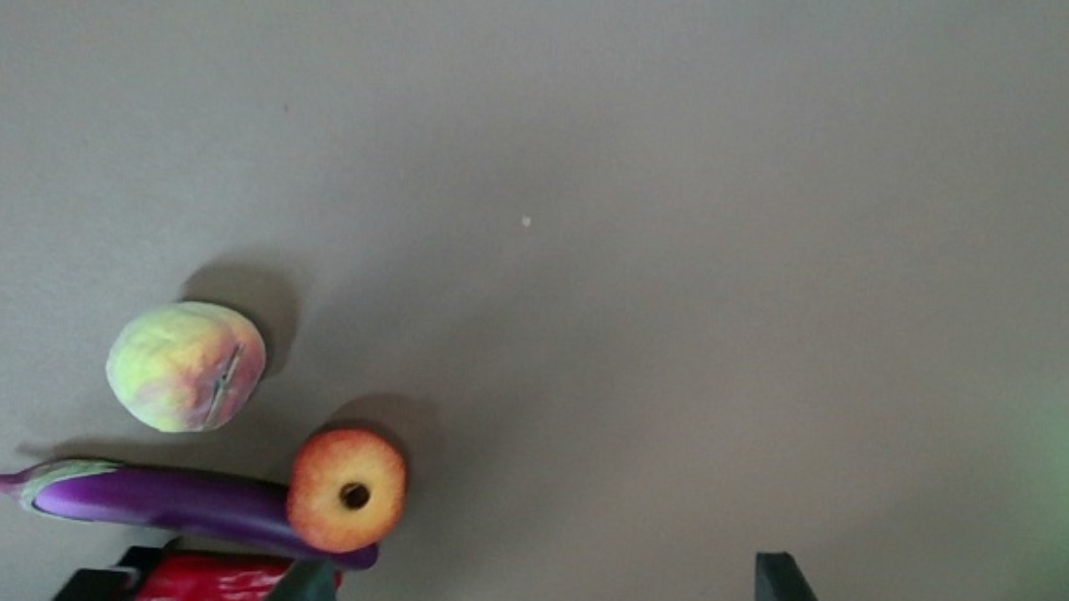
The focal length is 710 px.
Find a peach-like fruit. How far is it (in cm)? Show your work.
Location: (184, 366)
Edges: (185, 302), (185, 432)
Span in pixels = 432 - 302 = 130 px
Physical span: about 7.3 cm
Depth = focal length * physical span / span in pixels = 710 * 7.3 / 130 = 39.9 cm
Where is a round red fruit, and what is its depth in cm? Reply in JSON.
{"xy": [344, 489], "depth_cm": 42.2}
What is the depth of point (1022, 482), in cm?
55.3
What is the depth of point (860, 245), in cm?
45.9
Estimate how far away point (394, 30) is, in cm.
38.3
